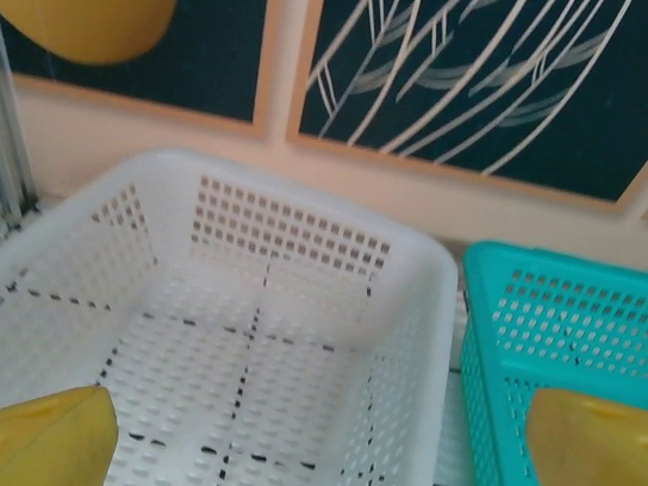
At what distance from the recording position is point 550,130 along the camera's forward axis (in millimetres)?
406

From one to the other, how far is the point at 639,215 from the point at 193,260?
420 mm

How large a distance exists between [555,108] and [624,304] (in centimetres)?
17.1

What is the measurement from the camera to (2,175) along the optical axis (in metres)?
0.441

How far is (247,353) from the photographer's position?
0.367 meters

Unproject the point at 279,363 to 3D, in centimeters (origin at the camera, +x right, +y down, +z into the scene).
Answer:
(-3.5, 9.4, 36.6)

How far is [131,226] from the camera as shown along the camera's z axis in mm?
361

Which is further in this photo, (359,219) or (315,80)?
(315,80)

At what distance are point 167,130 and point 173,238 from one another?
106mm

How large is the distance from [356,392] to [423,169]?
209mm

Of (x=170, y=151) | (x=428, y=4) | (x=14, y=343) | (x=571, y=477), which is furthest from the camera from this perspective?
(x=170, y=151)

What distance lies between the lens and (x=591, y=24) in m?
0.350

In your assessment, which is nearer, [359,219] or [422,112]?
[359,219]

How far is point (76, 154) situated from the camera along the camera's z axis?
451 millimetres

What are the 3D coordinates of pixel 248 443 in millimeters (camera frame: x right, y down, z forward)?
(-51, 134, 314)

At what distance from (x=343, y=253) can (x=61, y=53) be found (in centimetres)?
29.2

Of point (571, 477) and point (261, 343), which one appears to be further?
point (261, 343)

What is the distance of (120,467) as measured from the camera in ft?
0.941

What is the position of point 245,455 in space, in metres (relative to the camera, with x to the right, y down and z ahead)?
(-0.051, 0.140, 0.308)

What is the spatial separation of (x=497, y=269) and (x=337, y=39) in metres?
0.220

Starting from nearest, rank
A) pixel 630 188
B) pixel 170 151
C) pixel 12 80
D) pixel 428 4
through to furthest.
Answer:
pixel 428 4, pixel 170 151, pixel 12 80, pixel 630 188

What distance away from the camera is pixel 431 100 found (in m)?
0.395

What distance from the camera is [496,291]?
0.385 meters
